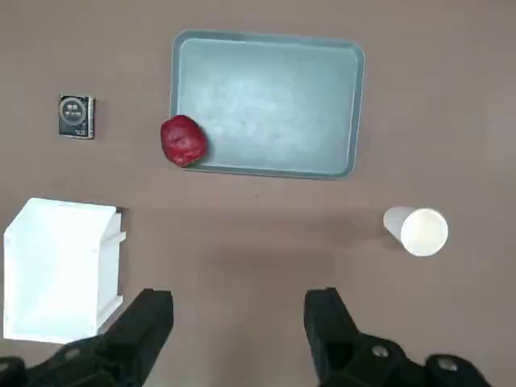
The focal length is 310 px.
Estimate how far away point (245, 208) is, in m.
0.607
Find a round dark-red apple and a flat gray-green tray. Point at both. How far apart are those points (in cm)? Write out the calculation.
Round dark-red apple: at (185, 139), depth ≈ 52.3 cm
Flat gray-green tray: at (275, 97), depth ≈ 57.8 cm
Gap in the image plane ≈ 17.7 cm
Depth gap = 57.8 - 52.3 = 5.5 cm
Distance = √(gap in the image plane² + depth gap²) = √(17.7² + 5.5²) = 18.5 cm
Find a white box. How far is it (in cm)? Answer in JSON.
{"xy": [61, 266], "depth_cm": 56.6}
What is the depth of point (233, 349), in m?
0.648
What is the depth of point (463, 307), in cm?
63.8
